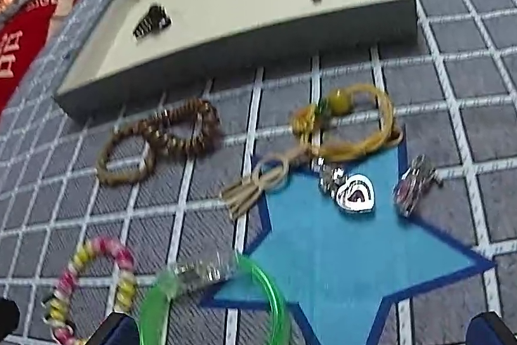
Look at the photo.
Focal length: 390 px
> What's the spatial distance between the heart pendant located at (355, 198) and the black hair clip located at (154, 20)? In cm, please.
It comes to 27 cm.
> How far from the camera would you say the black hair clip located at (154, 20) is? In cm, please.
32 cm from the camera.
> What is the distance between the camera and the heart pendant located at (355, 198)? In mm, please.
Around 187 mm.
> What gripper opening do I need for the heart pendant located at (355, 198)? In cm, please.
Probably around 2 cm.
